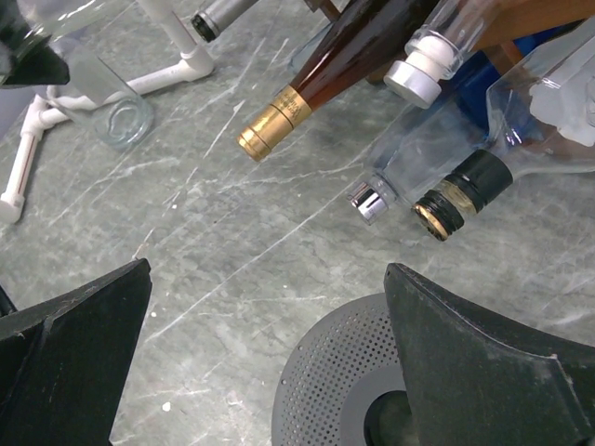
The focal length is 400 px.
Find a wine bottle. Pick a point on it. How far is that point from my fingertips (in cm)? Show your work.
Where the fingertips would meet: at (264, 271), depth ≈ 14.9 cm
Wine bottle: at (578, 99), depth ≈ 21.0 cm
Ahead = object depth − fingertip depth = 21.0 − 14.9 = 6.1 cm
Right of the fingertips ≈ 16.3 cm
Down from the fingertips ≈ -8.3 cm
Distance = √(ahead² + right² + down²) = √(6.1² + 16.3² + (-8.3)²) = 19.3 cm
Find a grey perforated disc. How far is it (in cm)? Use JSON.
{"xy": [340, 373], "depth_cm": 31.0}
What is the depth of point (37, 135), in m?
0.726
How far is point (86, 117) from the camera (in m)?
0.584
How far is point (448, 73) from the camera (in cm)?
23.1
